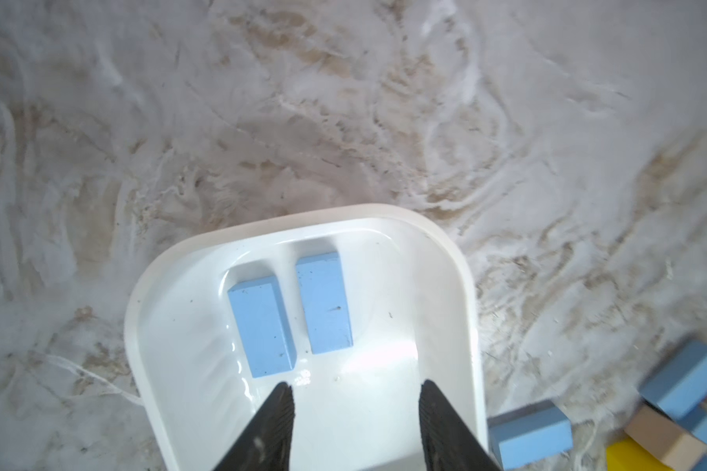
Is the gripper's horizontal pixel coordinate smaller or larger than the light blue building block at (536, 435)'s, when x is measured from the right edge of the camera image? larger
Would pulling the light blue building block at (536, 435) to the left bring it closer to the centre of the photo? yes
